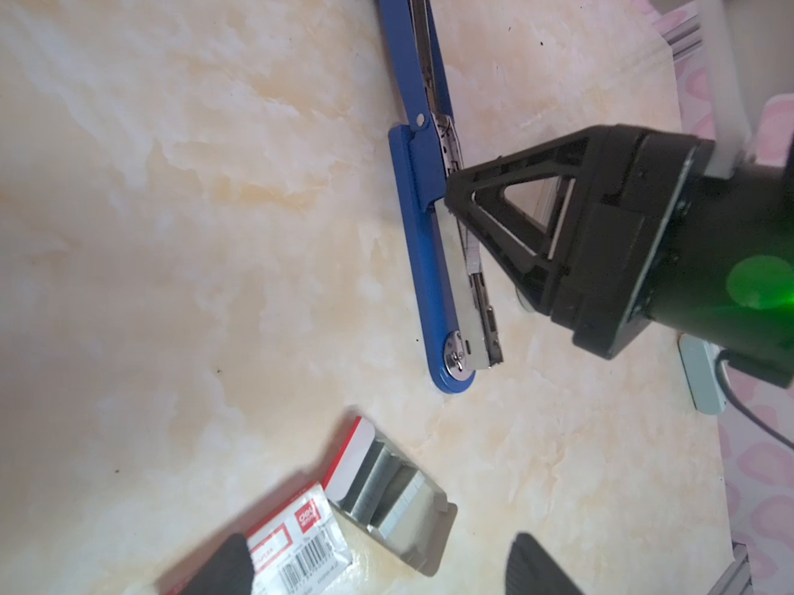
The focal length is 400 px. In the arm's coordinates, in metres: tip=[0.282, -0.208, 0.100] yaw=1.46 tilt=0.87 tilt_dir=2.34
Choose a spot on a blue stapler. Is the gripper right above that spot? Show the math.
Blue stapler: pixel (457, 320)
Where the gripper would land: (237, 489)
Gap right in the image ≈ 0.118 m
Gap up in the image ≈ 0.078 m
Image right, in the arm's axes = (cos(yaw), sin(yaw)) = (cos(1.46), sin(1.46)) = (0.111, 0.994)
Image up, in the arm's axes = (-sin(yaw), cos(yaw)) = (-0.994, 0.111)
Move = gap right × image right + gap up × image up = 0.118 × (0.111, 0.994) + 0.078 × (-0.994, 0.111) = (-0.064, 0.126) m
Goal = tip + move = (0.282, -0.208) + (-0.064, 0.126) = (0.218, -0.082) m
Length of the move = √((-0.064)² + 0.126²) = 0.141 m
Lined up (within 0.02 m)? 0.141 ≥ 0.02, so no
